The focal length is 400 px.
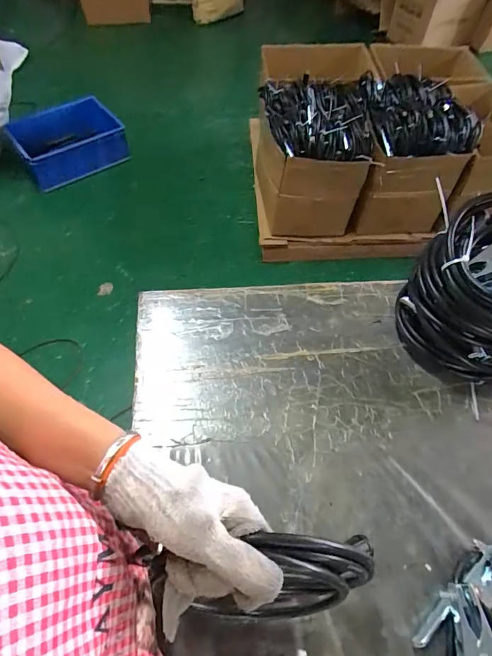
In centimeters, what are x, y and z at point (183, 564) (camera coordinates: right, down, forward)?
(-4.2, 15.9, 26.9)

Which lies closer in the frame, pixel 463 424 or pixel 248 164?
pixel 463 424

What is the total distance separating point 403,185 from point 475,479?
1091 mm

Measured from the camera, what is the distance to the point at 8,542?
186mm

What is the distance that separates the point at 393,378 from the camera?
559 millimetres

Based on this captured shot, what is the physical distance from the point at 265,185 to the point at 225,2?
1.483 meters

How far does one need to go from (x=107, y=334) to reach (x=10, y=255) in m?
0.697

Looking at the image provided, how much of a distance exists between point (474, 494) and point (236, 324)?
374 mm

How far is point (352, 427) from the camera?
0.520m

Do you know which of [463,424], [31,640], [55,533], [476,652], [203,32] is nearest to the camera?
[31,640]

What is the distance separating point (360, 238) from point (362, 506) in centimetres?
122.1

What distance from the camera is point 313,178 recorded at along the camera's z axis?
1.306 meters

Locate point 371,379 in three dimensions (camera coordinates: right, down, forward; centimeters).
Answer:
(17.5, 7.2, 55.8)

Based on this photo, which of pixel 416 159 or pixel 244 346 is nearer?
pixel 244 346

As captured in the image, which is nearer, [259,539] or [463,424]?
[259,539]

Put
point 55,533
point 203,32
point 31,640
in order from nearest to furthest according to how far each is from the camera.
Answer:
point 31,640
point 55,533
point 203,32

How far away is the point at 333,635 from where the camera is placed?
0.403 m

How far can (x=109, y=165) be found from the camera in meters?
1.980

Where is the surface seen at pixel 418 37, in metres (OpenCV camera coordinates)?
(0.894, -1.504, 2.068)

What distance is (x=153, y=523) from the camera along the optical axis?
256 mm

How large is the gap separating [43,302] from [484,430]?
5.214ft

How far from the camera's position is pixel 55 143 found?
6.305 ft

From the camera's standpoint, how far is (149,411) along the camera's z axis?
52.4 cm
